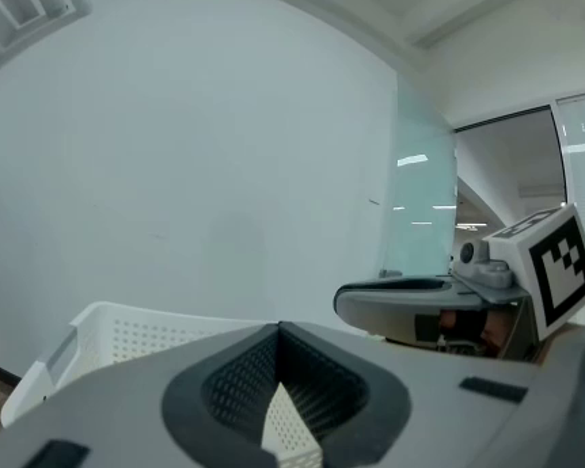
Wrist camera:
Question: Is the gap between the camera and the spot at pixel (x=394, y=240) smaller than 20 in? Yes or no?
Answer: No

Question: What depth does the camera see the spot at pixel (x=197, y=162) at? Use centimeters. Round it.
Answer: 75 cm

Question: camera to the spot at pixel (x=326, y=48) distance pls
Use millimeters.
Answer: 986 mm

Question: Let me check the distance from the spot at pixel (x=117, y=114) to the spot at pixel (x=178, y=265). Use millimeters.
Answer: 682 mm

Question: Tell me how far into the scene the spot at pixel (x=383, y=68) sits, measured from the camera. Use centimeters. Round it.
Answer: 121 cm

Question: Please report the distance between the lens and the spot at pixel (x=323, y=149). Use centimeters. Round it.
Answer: 101 cm

